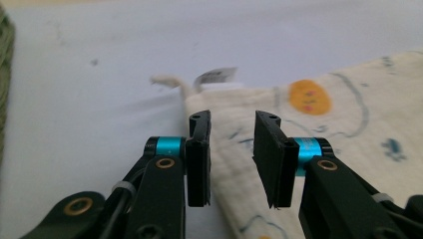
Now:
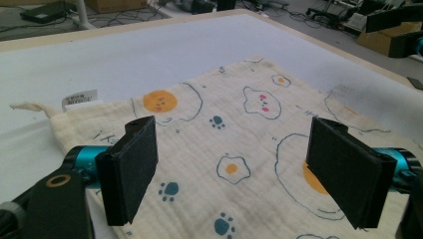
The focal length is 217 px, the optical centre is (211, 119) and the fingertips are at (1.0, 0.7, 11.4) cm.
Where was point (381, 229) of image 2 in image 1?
out of view
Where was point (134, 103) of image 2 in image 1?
[278, 94]
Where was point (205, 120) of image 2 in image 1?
[374, 143]
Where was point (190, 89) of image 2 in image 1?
[345, 85]
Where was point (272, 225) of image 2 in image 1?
out of view
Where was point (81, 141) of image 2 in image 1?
[216, 139]
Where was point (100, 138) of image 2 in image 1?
[238, 140]
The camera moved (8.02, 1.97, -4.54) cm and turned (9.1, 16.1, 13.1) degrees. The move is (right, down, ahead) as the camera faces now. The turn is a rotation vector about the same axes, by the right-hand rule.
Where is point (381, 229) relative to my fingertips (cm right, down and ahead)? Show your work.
Match in image 1: out of view, so can't triangulate
Depth by eye ~ 16.6 cm
Right of the camera = (x - centre x) * depth / focal length = (381 - 211) * 16.6 / 217 = 13.0 cm
Down from the camera = (y - centre y) * depth / focal length = (229 - 119) * 16.6 / 217 = 8.4 cm
Offset = (right, down, depth) - fingertips = (13.0, 8.4, 16.6) - (1.0, 0.7, 11.4) = (12.0, 7.7, 5.2) cm
Between the fingers? no
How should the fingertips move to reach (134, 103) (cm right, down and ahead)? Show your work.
Match in image 1: (278, 94)
Lens distortion: small
With the camera's turn undone = (278, 94) rotated by (-9.1, -16.1, -13.1) degrees = (212, 122)
Shift in x = 212 - 134 = 78 px
Pixels from centre = 212 - 211 = 1 px
Depth = (focal length * move right - pixels from centre * move ahead) / shift = (217 * 8.02 - 1 * (-4.54)) / 78 = (1740.34 - (-4.54)) / 78 = 1744.88 / 78 = 22.4 cm
Right of the camera = (x - centre x) * depth / focal length = (134 - 211) * 22.4 / 217 = -7.9 cm
Down from the camera = (y - centre y) * depth / focal length = (103 - 119) * 22.4 / 217 = -1.7 cm
Offset = (right, down, depth) - fingertips = (-7.9, -1.7, 22.4) - (1.0, 0.7, 11.4) = (-8.9, -2.4, 11.0) cm
Between the fingers? no
